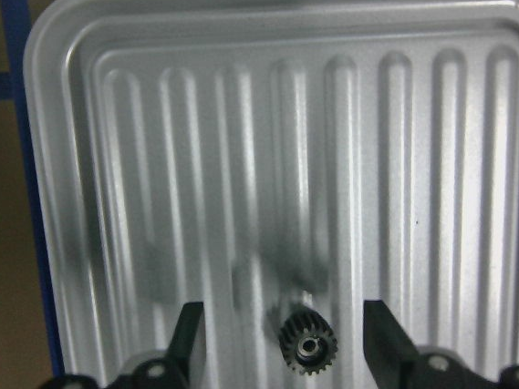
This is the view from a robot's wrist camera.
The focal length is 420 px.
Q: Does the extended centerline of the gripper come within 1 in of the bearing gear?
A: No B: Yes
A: B
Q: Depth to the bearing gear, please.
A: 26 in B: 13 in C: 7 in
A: C
